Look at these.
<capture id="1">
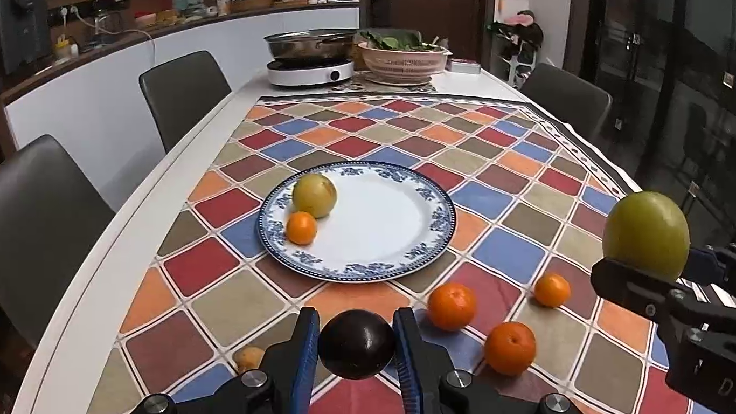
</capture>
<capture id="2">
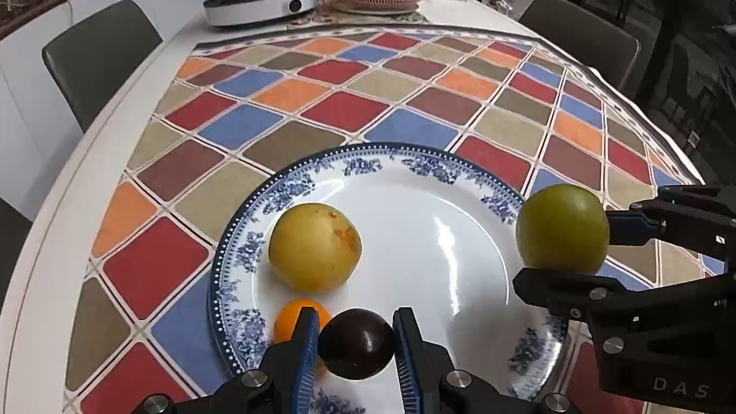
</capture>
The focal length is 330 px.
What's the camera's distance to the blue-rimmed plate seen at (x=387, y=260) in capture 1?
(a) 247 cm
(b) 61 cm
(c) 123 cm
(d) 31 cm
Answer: d
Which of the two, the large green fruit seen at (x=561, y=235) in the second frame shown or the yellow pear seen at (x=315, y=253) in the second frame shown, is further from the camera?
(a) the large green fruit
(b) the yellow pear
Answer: b
